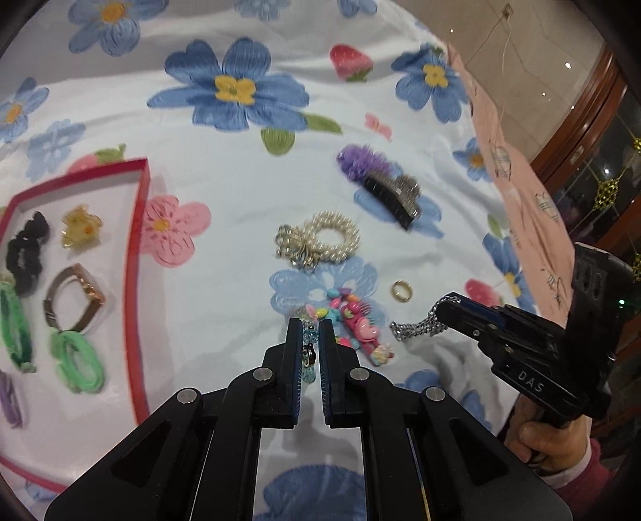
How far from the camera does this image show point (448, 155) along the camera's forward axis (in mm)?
507

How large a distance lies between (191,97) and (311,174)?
238 mm

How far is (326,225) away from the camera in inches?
9.94

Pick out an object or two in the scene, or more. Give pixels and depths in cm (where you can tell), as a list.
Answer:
- purple scrunchie (356, 162): 32.0 cm
- beaded bracelet (309, 353)
- floral sheet (240, 168): 25.7 cm
- black scrunchie (28, 251)

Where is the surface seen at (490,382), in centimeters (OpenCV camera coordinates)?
(21.5, 14.0, 20.8)

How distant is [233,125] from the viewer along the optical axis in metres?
0.30

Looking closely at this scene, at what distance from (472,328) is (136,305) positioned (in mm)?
247

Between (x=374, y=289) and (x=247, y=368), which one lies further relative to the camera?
(x=374, y=289)

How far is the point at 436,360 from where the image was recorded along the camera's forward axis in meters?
0.20

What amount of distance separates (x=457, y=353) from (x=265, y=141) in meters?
0.34

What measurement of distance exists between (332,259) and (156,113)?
31.7cm

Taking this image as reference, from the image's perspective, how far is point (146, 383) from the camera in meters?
0.12

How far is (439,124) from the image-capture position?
505 millimetres

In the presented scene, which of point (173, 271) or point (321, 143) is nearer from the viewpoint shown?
point (173, 271)

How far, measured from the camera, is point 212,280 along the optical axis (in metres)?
0.18

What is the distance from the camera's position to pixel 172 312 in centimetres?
16.0

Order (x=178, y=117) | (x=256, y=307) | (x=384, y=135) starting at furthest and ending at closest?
(x=384, y=135)
(x=178, y=117)
(x=256, y=307)

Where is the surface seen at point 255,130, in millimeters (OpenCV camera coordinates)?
(-72, -179, 293)
